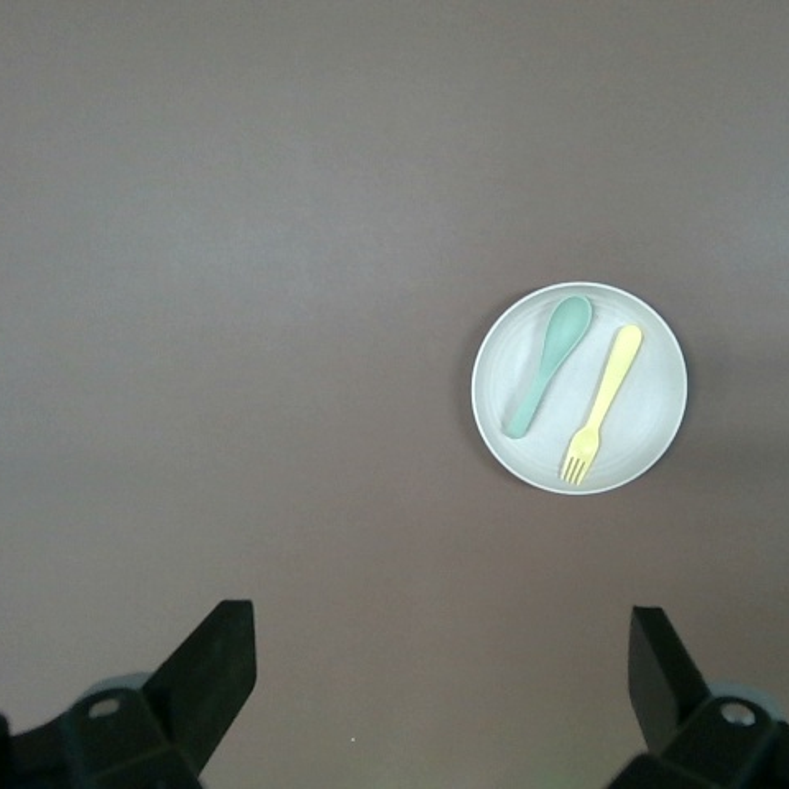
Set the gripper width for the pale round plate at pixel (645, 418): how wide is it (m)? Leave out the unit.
0.200
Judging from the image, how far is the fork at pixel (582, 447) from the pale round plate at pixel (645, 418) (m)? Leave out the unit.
0.066
